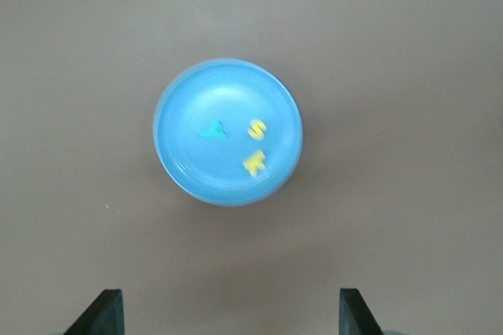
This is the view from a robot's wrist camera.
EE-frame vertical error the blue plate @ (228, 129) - 7.1 cm up
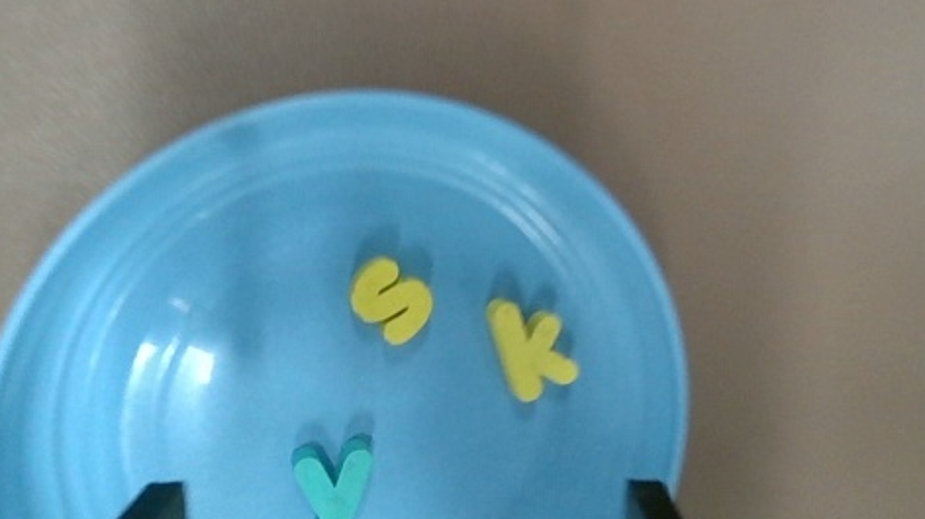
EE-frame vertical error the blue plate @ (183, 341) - 2.1 cm up
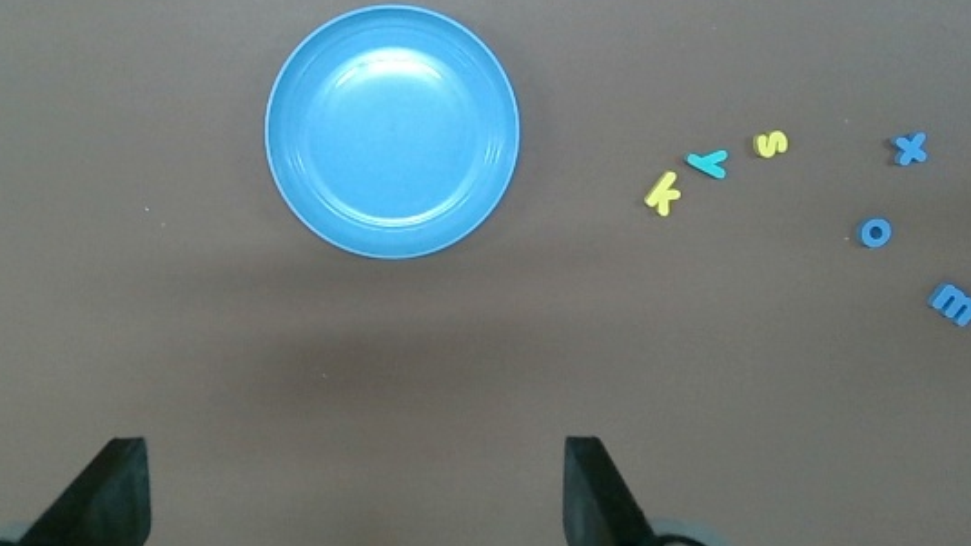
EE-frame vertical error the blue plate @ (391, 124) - 7.8 cm up
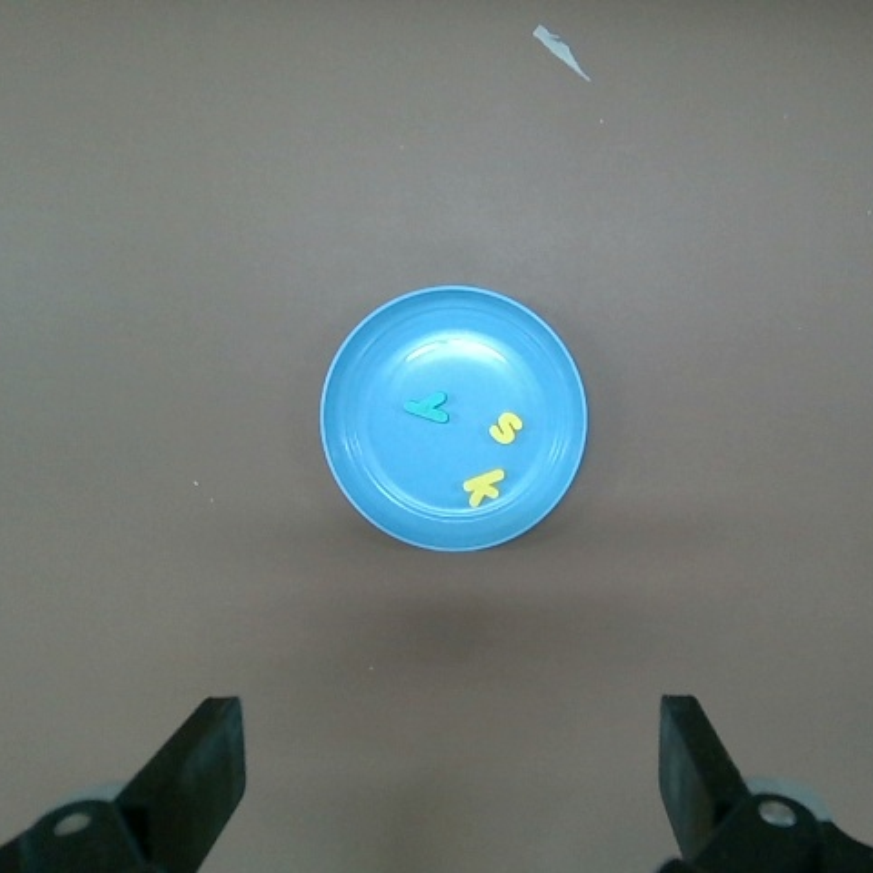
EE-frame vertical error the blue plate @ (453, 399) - 6.4 cm up
